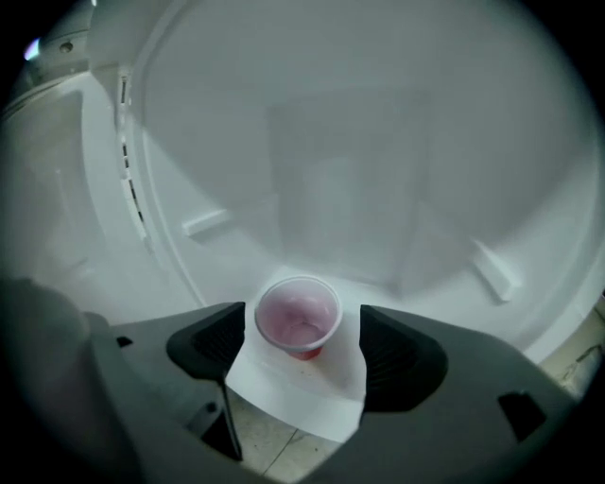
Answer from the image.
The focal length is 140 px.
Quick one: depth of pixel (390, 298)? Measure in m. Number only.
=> 0.240
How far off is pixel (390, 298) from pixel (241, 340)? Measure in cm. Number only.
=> 27.4
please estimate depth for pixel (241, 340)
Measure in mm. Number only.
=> 72
